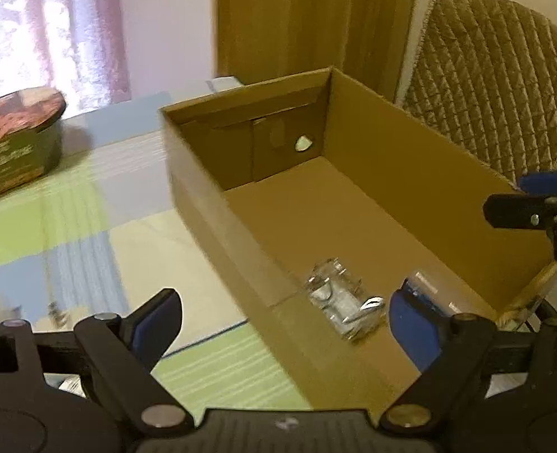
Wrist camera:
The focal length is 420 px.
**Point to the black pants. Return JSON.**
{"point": null}

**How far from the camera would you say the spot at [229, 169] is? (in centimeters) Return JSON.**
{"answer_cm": 47.7}

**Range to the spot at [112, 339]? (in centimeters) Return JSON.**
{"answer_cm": 9.1}

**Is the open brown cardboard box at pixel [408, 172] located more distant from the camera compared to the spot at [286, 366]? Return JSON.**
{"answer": true}

